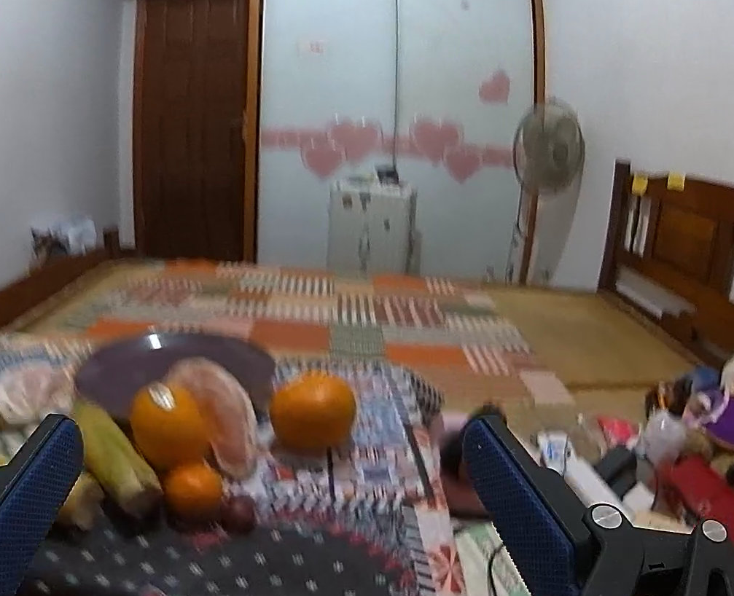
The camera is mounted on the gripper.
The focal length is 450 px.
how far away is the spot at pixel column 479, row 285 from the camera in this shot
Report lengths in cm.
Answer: 154.6 cm
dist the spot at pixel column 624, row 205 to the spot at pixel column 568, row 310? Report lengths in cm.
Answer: 52.5 cm
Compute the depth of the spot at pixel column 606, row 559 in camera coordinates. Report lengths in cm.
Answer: 6.1 cm
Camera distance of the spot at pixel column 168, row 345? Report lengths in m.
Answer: 0.455 m
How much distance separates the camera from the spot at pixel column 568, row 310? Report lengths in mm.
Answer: 1395 mm
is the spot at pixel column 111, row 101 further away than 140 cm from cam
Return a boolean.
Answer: true
